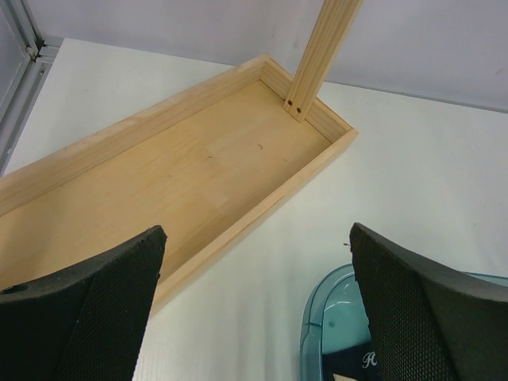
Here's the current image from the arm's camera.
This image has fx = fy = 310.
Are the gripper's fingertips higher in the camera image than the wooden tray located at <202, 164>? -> No.
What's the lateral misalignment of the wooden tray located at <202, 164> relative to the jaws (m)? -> It's 0.087 m left.
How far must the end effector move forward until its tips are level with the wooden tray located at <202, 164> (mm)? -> It's 266 mm.
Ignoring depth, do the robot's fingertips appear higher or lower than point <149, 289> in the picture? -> In the picture, the robot's fingertips appear higher than point <149, 289>.
